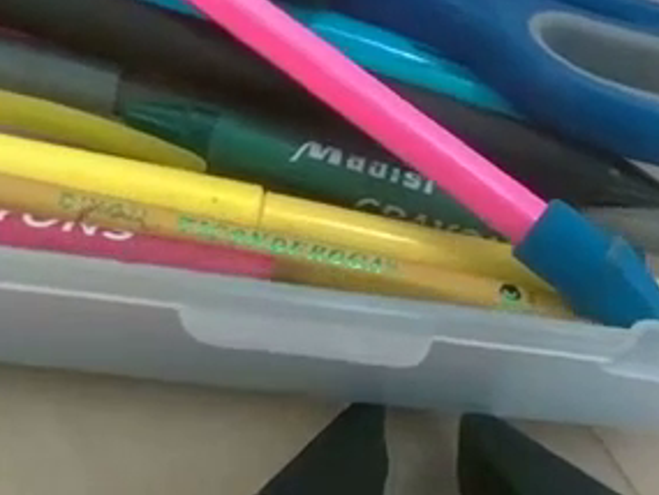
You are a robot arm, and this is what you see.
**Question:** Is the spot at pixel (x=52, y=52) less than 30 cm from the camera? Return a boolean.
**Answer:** True

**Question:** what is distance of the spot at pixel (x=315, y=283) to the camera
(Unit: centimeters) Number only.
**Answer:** 10.4

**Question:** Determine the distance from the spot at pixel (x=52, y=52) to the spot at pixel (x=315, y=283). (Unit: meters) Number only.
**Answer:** 0.054

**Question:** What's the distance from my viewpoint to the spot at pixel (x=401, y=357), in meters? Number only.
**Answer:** 0.092

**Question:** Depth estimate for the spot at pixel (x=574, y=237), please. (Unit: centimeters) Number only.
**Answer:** 9.6

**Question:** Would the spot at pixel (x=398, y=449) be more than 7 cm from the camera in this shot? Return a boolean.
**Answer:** True

